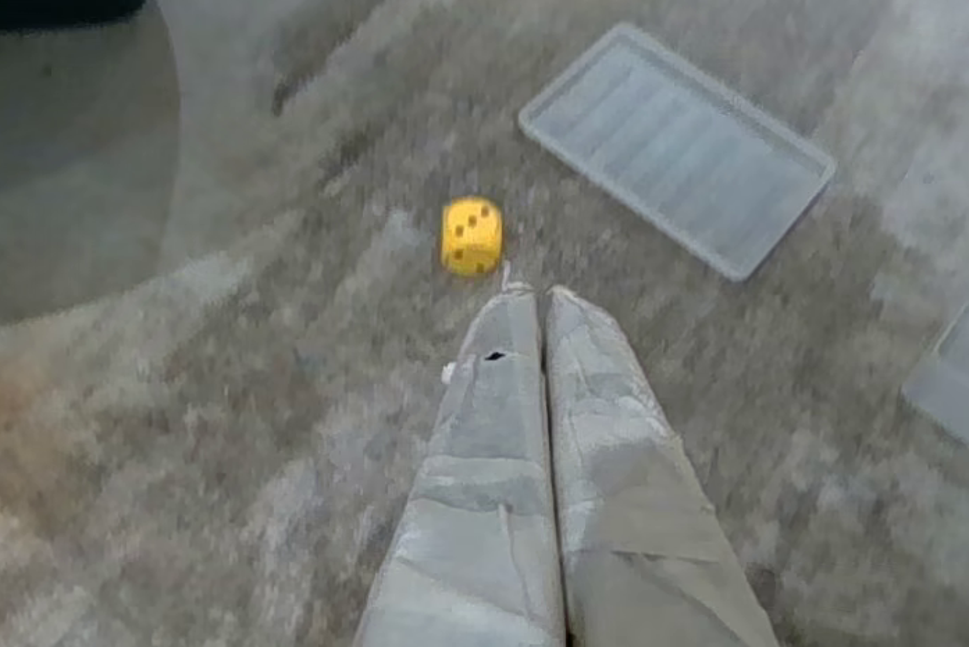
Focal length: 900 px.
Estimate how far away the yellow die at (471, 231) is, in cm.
77.0
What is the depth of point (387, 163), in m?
0.842
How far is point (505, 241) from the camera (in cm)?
81.4
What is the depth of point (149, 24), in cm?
89.7
